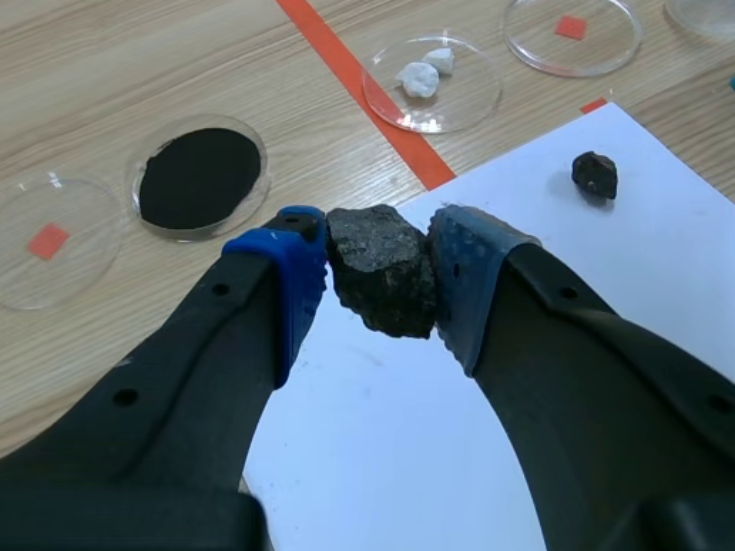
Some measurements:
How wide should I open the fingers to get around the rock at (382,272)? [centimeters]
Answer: 2.5 centimeters
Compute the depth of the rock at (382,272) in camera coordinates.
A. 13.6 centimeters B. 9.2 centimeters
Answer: A
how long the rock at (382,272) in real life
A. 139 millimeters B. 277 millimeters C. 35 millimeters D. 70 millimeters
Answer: C
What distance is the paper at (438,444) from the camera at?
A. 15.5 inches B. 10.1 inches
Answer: B
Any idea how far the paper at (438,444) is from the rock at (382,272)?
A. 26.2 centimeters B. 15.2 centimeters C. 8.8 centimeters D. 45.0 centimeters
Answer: B
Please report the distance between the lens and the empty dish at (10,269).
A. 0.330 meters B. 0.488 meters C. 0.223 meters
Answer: A
